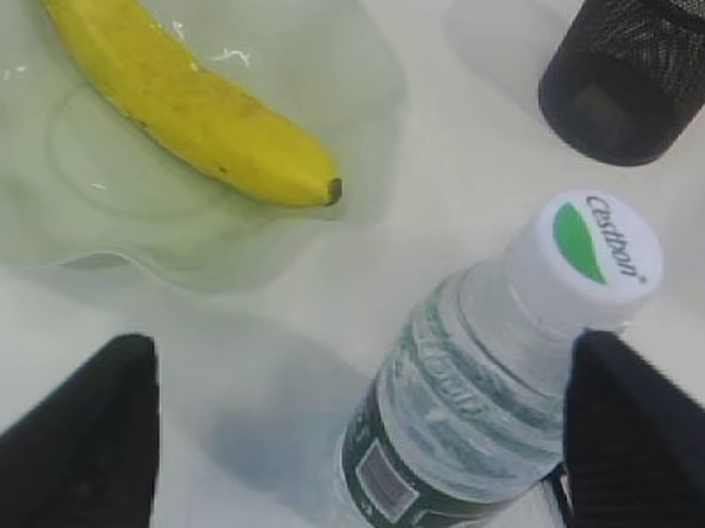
Is the breadth of the bottle cap at (x=585, y=261) smaller than 2 cm? (yes/no)
no
